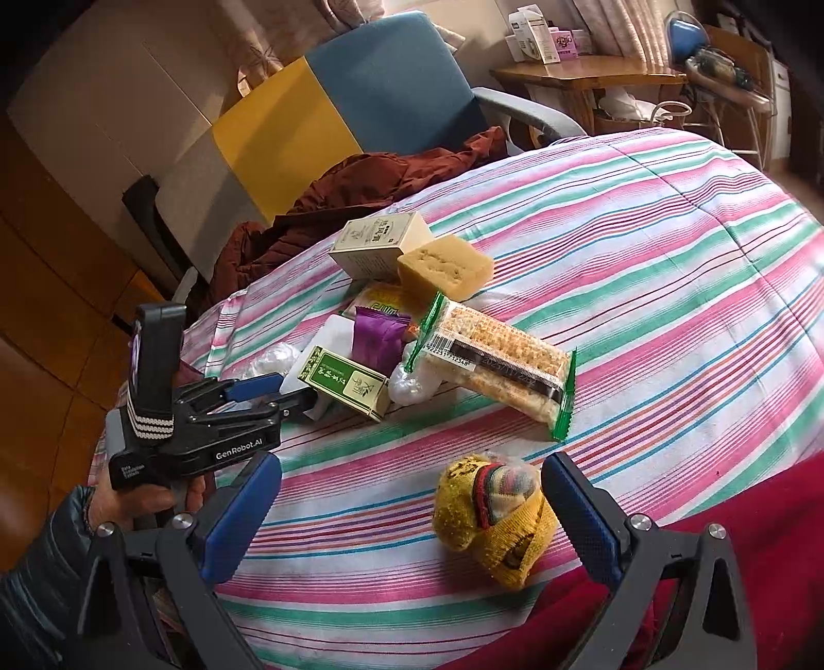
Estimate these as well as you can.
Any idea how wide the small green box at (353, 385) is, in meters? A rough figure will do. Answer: 0.03 m
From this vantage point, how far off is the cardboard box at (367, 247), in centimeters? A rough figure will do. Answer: 30 cm
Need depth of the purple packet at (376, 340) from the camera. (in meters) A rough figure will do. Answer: 0.25 m
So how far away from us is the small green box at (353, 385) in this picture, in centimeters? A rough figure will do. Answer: 23 cm
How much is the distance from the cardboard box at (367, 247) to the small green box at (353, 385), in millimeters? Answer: 145 mm
